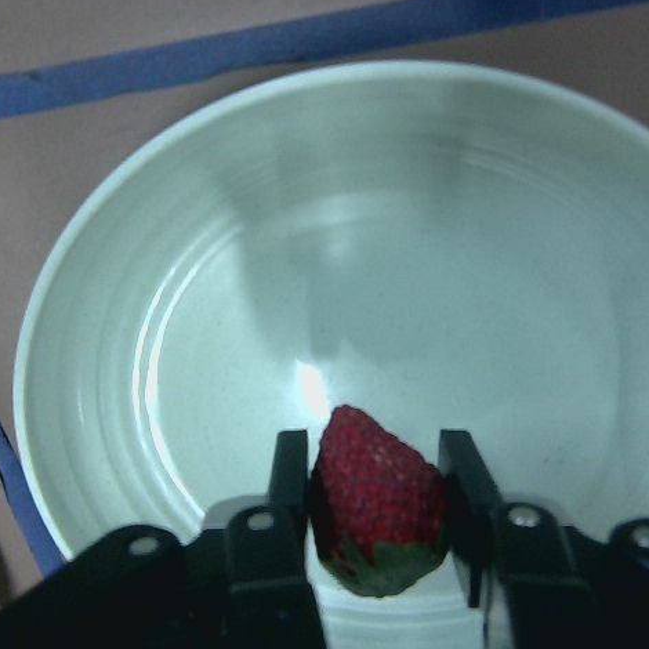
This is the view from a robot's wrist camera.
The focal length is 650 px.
Gripper pointing at the plate at (431, 245) with under 40 mm of offset from its axis? Answer yes or no.
no
